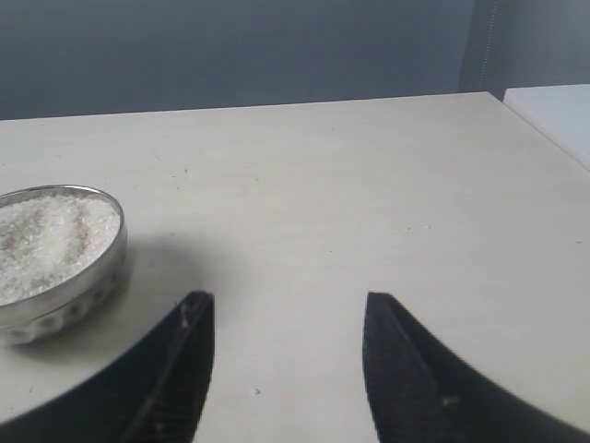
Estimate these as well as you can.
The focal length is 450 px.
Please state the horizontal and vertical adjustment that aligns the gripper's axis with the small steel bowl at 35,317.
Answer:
left 0.157 m / down 0.093 m
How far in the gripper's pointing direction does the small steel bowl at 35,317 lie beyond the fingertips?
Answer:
about 0.140 m
